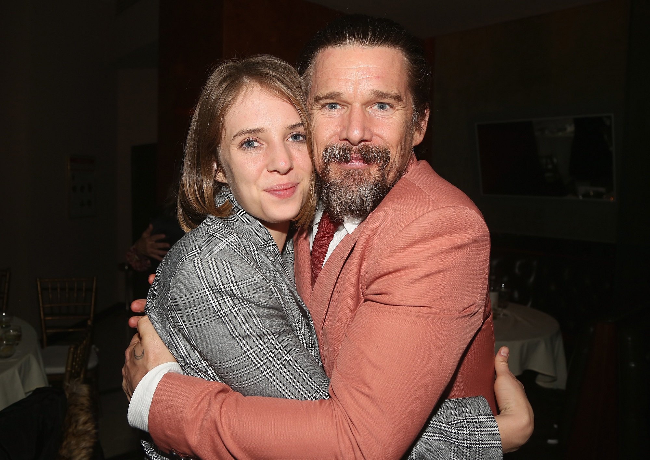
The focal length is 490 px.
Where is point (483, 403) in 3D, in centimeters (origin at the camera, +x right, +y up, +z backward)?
(42, -46, -128)

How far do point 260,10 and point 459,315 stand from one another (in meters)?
4.12

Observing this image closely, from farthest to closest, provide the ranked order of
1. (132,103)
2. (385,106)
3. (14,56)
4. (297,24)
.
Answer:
(132,103)
(14,56)
(297,24)
(385,106)

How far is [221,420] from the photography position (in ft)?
3.49

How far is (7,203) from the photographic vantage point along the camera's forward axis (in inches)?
229

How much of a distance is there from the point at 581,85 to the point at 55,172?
21.3ft

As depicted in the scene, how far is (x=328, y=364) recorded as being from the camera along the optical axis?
1.31 metres

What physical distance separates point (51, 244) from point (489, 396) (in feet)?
20.9

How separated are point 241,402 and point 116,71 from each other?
7767mm

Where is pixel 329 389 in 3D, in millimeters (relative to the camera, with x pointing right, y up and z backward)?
(9, -371, -1129)

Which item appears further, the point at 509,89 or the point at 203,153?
the point at 509,89

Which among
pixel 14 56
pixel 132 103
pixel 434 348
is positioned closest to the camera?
pixel 434 348

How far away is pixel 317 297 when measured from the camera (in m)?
1.38

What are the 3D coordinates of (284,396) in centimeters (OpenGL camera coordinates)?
(-9, -38, -112)

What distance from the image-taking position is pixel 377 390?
3.32 feet

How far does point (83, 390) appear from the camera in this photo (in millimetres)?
1900

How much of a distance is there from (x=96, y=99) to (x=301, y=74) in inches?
257

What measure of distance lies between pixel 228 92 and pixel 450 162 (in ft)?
18.8

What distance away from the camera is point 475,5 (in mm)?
5117

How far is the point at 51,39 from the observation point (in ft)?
20.3

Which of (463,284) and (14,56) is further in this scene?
(14,56)

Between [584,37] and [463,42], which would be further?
[463,42]

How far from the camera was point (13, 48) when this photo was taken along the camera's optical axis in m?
5.77
